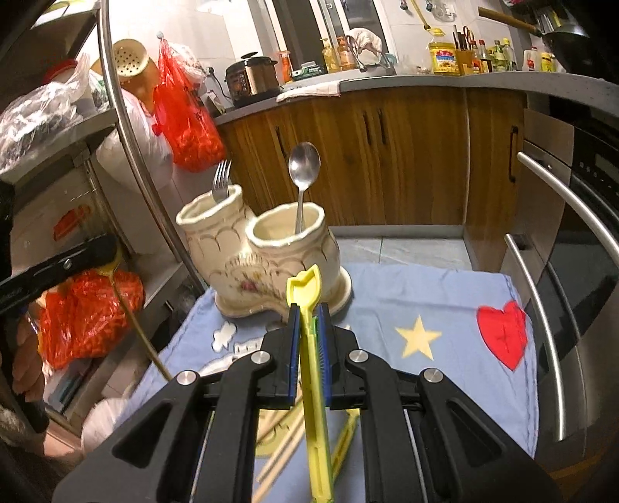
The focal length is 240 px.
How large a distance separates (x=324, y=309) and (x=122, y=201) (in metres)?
0.883

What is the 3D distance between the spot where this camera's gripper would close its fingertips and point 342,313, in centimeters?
15.0

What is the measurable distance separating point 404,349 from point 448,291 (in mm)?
95

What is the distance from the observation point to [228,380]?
6.6cm

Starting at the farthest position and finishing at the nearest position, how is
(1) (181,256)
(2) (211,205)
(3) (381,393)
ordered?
(1) (181,256), (2) (211,205), (3) (381,393)

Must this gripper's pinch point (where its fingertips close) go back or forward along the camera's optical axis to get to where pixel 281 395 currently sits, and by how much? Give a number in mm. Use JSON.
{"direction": "back", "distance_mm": 64}

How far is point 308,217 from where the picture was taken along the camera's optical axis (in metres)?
0.253

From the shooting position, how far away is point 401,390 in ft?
0.216

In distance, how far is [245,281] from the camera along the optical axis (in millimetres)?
252

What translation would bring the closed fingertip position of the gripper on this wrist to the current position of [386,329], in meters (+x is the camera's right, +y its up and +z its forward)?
(0.085, -0.044, 0.108)

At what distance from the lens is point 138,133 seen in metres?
0.502

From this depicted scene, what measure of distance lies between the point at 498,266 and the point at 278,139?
1028mm

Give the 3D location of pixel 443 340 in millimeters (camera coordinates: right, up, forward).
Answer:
(141, -90, 205)

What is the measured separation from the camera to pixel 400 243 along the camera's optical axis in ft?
3.752

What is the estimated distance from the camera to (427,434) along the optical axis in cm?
4.8

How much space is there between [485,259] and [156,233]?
1.258 meters

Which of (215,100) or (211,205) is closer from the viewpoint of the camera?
(211,205)

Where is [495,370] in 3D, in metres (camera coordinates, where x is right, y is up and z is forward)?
(0.183, -0.113, 0.155)

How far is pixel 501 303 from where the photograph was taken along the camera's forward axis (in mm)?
209

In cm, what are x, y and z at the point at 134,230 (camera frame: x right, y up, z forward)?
(-63.7, 8.6, 70.7)

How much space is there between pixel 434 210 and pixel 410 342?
3.175 feet

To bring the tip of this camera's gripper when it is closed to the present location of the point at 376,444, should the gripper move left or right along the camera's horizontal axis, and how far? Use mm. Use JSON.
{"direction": "right", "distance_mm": 16}

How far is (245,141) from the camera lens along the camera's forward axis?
1062mm

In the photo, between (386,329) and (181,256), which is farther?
(181,256)

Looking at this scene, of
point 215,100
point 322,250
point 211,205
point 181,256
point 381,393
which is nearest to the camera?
point 381,393

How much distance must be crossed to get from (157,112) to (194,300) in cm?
72.1

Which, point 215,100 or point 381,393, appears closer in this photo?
point 381,393
